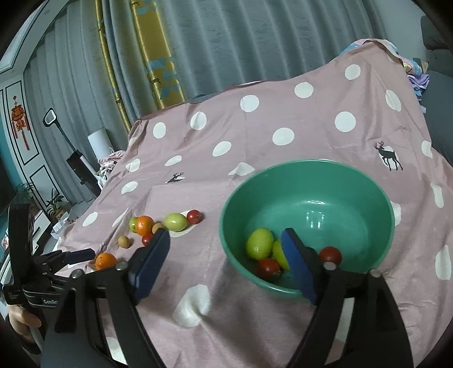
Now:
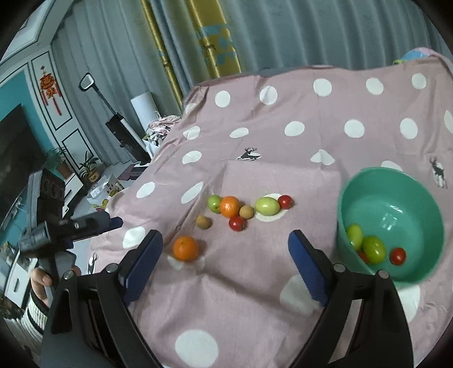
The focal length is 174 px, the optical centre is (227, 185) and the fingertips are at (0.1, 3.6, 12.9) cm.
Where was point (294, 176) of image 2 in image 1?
[206, 192]
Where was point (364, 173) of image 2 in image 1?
[268, 172]
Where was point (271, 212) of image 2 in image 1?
[178, 227]
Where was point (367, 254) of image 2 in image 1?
[277, 260]
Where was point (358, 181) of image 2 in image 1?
[263, 181]
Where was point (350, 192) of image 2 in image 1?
[257, 195]
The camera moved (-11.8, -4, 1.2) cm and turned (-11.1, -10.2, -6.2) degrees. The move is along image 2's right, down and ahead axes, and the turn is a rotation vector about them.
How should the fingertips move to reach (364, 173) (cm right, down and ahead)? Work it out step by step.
In image 1: (268, 172)
Lens distortion: too large to triangulate
Depth ≈ 22.3 cm
Right of the camera ≈ 22.8 cm
Down from the camera ≈ -1.9 cm
From the fingertips = (right, down, depth) - fingertips = (22.8, -1.9, 22.3) - (0.1, 3.6, 12.9) = (22.7, -5.5, 9.4) cm
Between the fingers? no
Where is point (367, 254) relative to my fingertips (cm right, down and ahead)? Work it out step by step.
In image 1: (277, 260)
Lens distortion: too large to triangulate
Depth ≈ 17.6 cm
Right of the camera ≈ 20.4 cm
Down from the camera ≈ 10.2 cm
From the fingertips = (right, down, depth) - fingertips = (20.4, 10.2, 17.6) - (0.1, 3.6, 12.9) = (20.3, 6.6, 4.7) cm
Between the fingers? no
